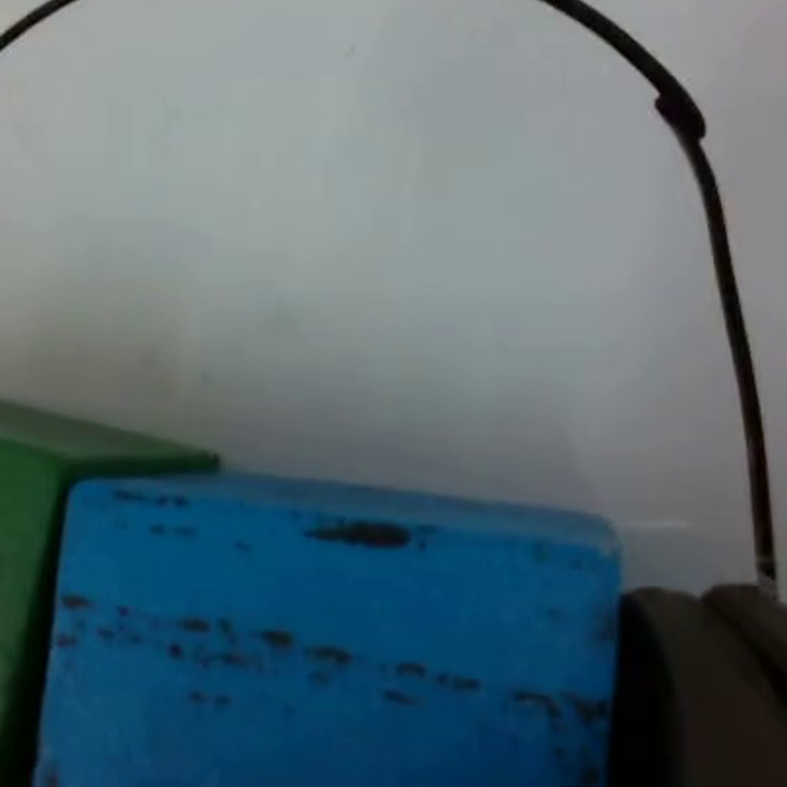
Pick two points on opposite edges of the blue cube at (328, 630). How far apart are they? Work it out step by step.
Real size ≈ 5.4 cm
Opposite edges: (51, 630), (617, 630)
Apparent size = 617 − 51 = 566 px
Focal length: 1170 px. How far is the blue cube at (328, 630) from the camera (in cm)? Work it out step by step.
Distance from the camera = focal length × real size ÷ apparent size = 1170 × 5.4 ÷ 566 = 11.2 cm
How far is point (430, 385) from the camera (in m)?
0.165
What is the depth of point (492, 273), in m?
0.164
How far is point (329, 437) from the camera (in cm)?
16.7
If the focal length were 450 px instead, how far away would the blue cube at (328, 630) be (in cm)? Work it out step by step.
Distance from the camera = focal length × real size ÷ apparent size = 450 × 5.4 ÷ 566 = 4.3 cm
